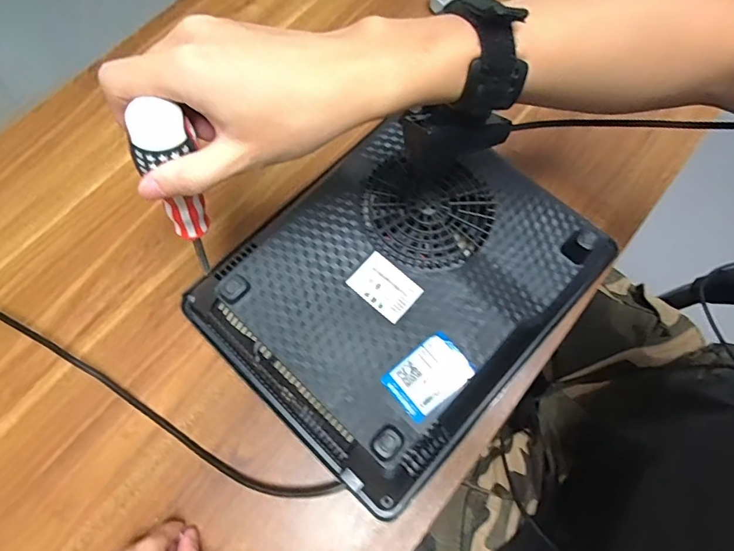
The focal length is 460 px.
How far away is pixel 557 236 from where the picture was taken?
1.420ft

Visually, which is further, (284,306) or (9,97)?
(9,97)

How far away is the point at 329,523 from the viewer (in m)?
0.389

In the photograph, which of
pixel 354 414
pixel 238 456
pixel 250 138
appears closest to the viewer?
pixel 250 138

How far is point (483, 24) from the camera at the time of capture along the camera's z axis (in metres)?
0.240

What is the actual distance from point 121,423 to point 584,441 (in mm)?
499

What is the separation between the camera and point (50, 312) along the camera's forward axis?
43.9cm

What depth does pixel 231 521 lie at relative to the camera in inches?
15.08

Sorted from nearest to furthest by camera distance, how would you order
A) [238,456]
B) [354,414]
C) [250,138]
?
[250,138] → [354,414] → [238,456]

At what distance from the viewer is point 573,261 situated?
16.56 inches

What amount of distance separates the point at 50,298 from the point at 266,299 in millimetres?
228

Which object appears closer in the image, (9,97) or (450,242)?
(450,242)

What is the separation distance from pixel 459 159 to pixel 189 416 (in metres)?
0.344

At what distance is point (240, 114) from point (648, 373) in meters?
0.561

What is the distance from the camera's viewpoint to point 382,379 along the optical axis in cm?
37.2

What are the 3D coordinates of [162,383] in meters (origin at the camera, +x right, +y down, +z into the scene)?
(-0.187, 0.099, 0.418)

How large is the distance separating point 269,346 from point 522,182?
28.8 cm

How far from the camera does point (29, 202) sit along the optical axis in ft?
1.585

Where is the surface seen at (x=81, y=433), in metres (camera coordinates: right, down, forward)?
(-0.253, 0.140, 0.403)

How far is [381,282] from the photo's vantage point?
1.312 ft

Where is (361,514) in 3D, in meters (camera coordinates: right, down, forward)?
(-0.005, 0.205, 0.391)

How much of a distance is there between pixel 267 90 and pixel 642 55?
0.211 meters

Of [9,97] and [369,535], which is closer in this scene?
[369,535]
